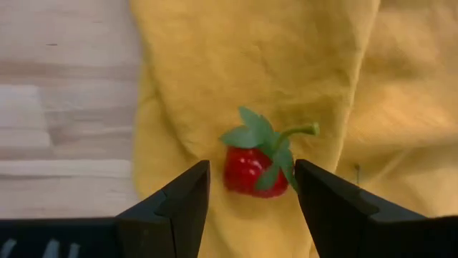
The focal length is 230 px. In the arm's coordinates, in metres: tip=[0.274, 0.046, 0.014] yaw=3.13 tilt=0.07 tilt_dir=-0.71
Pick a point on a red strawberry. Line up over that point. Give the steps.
Red strawberry: pixel (247, 170)
Spot straight below the gripper: (255, 168)
Gap right in the image ≈ -0.004 m
Gap up in the image ≈ 0.002 m
Image right, in the arm's axes = (cos(yaw), sin(yaw)) = (cos(3.13), sin(3.13)) = (-1.000, 0.012)
Image up, in the arm's axes = (-sin(yaw), cos(yaw)) = (-0.012, -1.000)
Move = gap right · image right + gap up · image up = -0.004 · (-1.000, 0.012) + 0.002 · (-0.012, -1.000) = (0.004, -0.002) m
Goal = tip + move = (0.274, 0.046) + (0.004, -0.002) = (0.278, 0.044) m
Distance to move = √(0.004² + (-0.002)²) = 0.004 m
Lined up before the move (within 0.02 m)? 0.004 < 0.02, so yes
